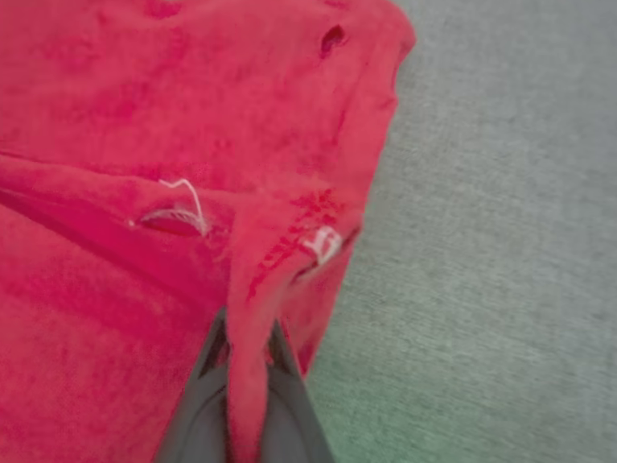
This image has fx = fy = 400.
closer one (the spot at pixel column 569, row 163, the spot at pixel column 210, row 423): The spot at pixel column 210, row 423
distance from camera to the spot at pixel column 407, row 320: 13 centimetres
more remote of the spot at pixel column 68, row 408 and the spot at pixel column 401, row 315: The spot at pixel column 401, row 315
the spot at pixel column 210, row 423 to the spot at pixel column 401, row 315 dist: 8 centimetres
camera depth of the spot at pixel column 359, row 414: 12 centimetres
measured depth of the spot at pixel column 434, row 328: 13 centimetres
